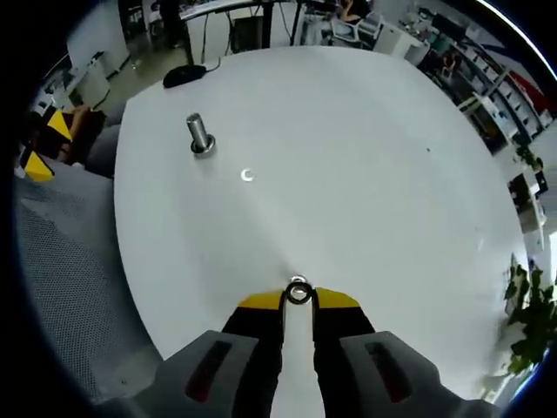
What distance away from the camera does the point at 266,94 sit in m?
0.298

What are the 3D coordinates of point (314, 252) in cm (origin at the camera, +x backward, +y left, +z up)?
(-20.8, -2.7, -5.2)

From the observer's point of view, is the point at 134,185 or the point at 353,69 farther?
the point at 353,69

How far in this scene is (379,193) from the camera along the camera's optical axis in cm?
24.8

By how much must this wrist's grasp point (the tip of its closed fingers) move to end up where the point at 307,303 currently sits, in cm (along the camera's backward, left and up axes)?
(-5.9, -0.7, -5.1)

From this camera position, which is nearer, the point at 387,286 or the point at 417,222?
the point at 387,286

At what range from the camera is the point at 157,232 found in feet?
0.629

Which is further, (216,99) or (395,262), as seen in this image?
(216,99)

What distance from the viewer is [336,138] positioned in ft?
0.900

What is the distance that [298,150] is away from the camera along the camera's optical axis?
25.6cm

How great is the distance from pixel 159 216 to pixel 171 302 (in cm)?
11.2

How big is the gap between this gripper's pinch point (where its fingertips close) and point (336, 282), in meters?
0.087

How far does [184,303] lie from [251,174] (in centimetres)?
18.4

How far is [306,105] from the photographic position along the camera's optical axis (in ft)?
0.973

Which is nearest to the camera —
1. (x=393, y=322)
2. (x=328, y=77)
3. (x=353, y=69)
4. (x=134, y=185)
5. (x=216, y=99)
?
(x=393, y=322)

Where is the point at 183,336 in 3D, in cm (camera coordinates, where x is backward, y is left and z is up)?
(-15.1, 13.0, -15.4)

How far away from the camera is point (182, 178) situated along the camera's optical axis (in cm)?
22.1

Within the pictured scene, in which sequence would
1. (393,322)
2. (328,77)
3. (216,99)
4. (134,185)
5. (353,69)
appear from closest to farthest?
(393,322), (134,185), (216,99), (328,77), (353,69)

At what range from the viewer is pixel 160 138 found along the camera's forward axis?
0.794ft

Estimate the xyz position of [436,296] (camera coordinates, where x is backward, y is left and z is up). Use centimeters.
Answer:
(-20.1, -23.2, -14.1)

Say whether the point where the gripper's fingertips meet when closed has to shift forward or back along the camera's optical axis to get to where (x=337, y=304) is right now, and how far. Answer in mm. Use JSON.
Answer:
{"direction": "back", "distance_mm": 45}

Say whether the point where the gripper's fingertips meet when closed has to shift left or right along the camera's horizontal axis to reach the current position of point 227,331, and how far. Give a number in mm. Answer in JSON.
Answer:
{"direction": "left", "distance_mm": 38}

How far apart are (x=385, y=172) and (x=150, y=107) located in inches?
19.29

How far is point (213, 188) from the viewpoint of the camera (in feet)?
0.727

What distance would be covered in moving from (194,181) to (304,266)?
0.584 feet

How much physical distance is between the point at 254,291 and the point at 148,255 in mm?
148

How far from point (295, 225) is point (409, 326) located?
0.739ft
